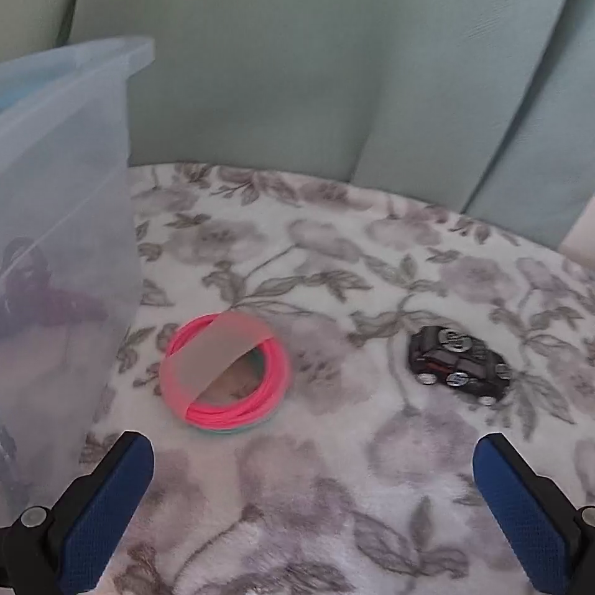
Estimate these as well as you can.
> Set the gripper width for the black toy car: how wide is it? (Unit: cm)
approximately 3.4 cm
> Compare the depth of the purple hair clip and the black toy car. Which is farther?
the black toy car
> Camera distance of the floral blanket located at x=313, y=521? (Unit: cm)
approximately 16.6 cm
